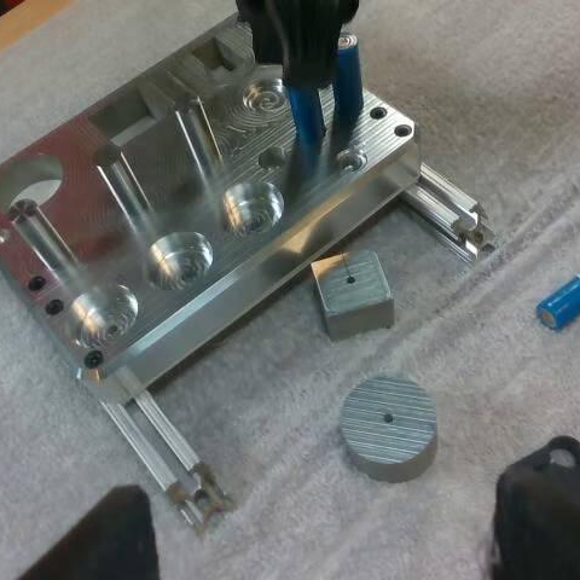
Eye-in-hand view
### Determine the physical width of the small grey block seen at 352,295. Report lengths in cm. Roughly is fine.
Roughly 4 centimetres.

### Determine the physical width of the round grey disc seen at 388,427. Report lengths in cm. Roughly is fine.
Roughly 5 centimetres.

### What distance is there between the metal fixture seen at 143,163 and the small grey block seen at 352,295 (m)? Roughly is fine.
Roughly 0.16 metres.

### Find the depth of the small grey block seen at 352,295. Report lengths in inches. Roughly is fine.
Roughly 17 inches.

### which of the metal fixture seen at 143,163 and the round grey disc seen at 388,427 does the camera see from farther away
The metal fixture.

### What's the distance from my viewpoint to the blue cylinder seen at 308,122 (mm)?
Roughly 438 millimetres.

